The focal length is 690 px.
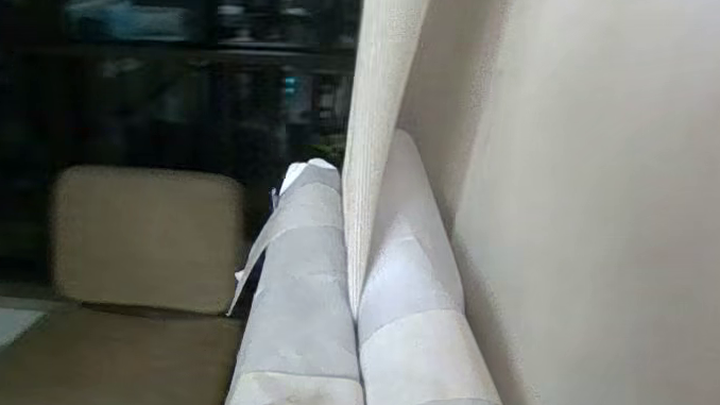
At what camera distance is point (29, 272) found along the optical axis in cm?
212.5

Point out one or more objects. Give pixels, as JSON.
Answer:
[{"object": "ribbed hem", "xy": [381, 50]}]

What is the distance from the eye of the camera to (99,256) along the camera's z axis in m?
1.79

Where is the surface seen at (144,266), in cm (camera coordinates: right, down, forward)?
(-58.9, 17.6, 179.9)

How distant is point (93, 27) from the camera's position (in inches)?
74.12

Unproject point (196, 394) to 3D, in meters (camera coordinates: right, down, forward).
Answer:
(-0.367, 0.432, 1.479)

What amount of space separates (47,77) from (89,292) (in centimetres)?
65.6

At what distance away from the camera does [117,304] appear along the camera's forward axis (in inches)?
71.85

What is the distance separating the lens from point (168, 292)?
1.81m

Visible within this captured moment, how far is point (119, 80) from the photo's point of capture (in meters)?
1.93

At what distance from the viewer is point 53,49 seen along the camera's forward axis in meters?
1.90

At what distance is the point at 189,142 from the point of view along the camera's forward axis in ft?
6.57
